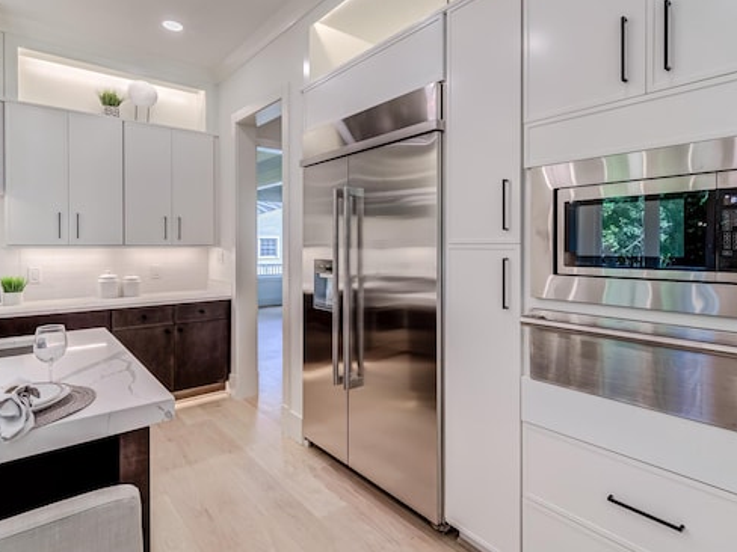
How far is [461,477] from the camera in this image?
2.01 m

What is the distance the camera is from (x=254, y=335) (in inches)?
162

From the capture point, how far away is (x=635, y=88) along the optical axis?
53.9 inches

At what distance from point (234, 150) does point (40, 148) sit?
1428 millimetres

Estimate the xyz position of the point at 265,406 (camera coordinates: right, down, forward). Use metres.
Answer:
(-0.88, 1.11, 3.87)

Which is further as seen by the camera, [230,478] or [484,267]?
[230,478]

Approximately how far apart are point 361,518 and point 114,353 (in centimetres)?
141

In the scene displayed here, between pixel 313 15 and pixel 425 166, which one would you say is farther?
pixel 313 15

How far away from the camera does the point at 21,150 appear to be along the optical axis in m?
3.30

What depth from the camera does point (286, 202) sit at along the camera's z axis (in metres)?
3.27

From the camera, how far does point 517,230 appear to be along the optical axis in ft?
5.67

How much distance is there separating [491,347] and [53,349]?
5.15 ft

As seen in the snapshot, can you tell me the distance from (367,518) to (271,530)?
18.6 inches

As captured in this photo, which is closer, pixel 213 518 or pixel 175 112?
pixel 213 518

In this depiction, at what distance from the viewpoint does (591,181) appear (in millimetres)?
1483

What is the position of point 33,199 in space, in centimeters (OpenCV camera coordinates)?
(-252, -58, 337)

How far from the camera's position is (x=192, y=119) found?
14.7 ft

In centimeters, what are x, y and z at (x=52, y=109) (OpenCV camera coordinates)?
(-243, -129, 341)

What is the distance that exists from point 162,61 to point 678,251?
4.32 meters

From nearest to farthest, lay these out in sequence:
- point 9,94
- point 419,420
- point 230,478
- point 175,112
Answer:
point 419,420 < point 230,478 < point 9,94 < point 175,112

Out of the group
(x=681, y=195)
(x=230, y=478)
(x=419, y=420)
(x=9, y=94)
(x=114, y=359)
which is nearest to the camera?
(x=681, y=195)

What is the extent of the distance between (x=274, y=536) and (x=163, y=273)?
114 inches

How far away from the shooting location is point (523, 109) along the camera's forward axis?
66.3 inches
